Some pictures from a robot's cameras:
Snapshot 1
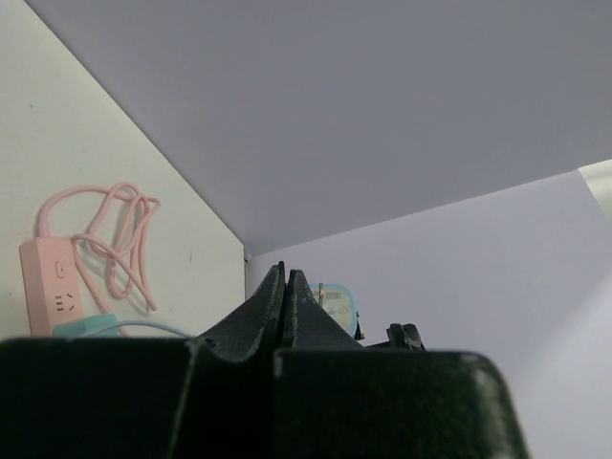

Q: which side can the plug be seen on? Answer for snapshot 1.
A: left
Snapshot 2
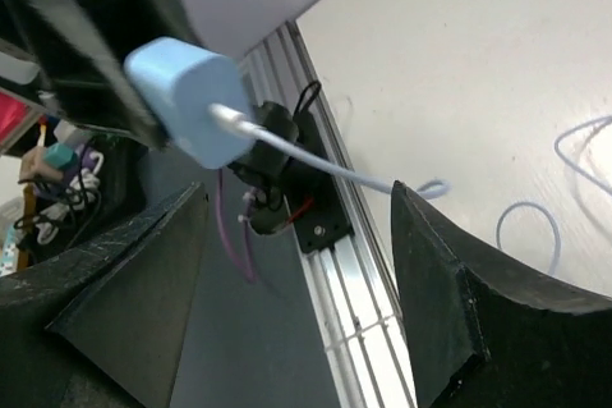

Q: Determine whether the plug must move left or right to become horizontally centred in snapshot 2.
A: right
